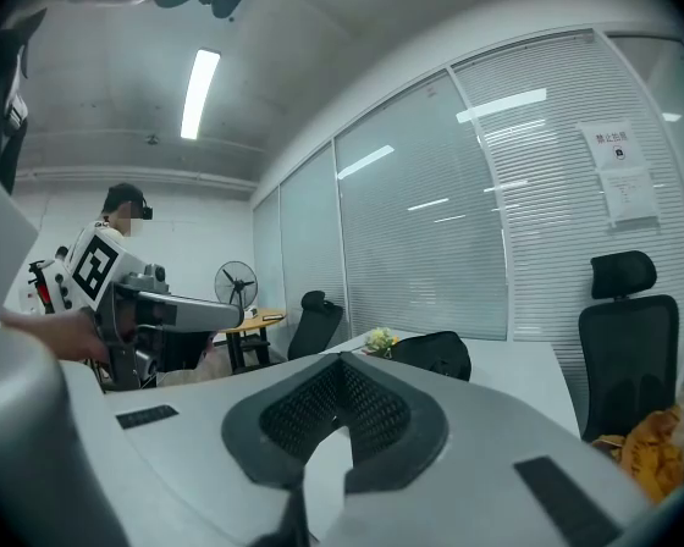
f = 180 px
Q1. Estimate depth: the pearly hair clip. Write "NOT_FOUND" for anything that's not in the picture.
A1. NOT_FOUND

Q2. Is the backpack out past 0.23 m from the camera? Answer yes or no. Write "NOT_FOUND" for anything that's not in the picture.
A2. Yes

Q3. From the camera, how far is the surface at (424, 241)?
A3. 1.00 m

